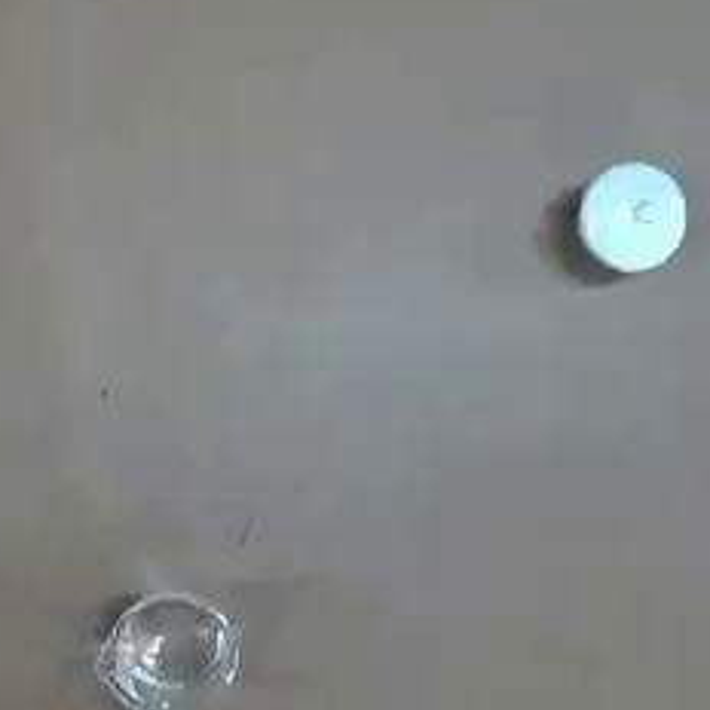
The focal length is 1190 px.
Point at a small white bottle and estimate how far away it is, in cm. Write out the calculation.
Position in the image: (631, 218)
Edges: (576, 218), (687, 218)
Size in pixels = 687 − 576 = 111 px
Real size ≈ 5.4 cm
Depth = focal length × real size / size in pixels = 1190 × 5.4 / 111 = 57.9 cm
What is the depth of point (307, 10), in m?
0.594
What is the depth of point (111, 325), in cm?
59.8
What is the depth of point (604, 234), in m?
0.573
